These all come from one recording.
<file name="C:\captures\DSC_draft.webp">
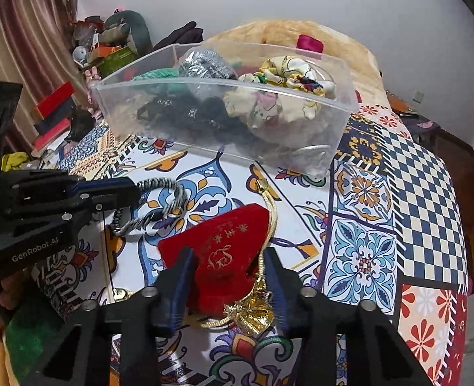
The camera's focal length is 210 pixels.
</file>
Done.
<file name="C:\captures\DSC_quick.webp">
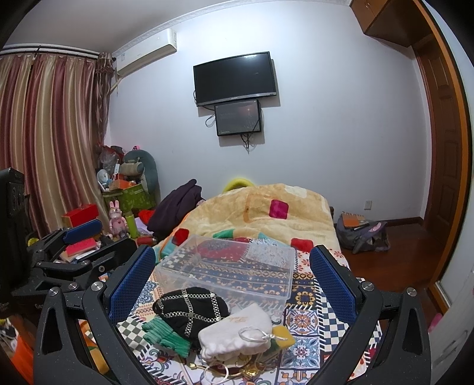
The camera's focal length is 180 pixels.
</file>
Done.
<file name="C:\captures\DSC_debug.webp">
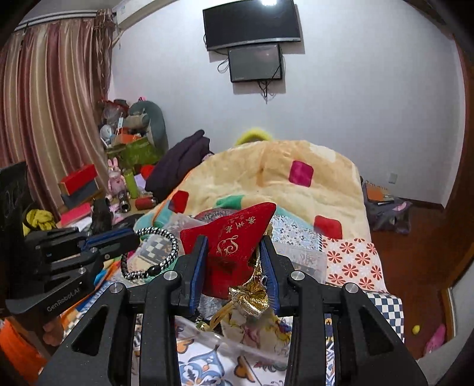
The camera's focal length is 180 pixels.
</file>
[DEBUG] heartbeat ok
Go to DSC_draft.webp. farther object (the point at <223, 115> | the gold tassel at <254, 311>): the point at <223, 115>
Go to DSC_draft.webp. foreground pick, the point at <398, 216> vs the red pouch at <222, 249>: the red pouch at <222, 249>
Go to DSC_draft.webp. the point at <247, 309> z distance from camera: 9.6 centimeters
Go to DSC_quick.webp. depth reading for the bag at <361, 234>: 113.2 centimeters
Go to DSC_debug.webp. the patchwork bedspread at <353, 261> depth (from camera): 33.8 centimeters
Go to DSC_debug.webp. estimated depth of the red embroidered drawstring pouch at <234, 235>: 11.3 centimeters
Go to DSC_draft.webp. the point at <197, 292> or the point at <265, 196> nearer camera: the point at <197, 292>
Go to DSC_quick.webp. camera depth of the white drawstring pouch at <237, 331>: 19.1 centimeters
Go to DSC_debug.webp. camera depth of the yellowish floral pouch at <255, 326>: 16.0 centimeters
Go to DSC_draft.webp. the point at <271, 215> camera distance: 14.5 centimeters
